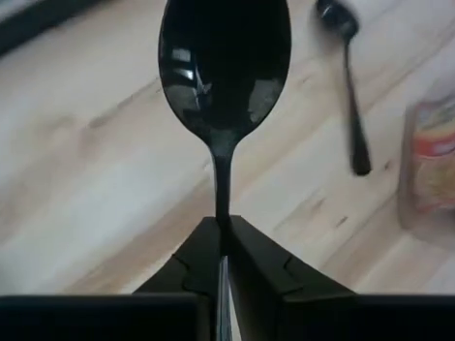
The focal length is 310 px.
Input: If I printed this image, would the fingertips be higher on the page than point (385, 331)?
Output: yes
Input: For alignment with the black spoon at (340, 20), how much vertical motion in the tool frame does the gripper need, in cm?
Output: up: 9.7 cm
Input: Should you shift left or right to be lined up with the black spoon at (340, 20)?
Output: right
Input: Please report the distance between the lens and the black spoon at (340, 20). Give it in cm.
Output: about 31.7 cm
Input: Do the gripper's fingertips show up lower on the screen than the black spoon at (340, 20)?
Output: yes
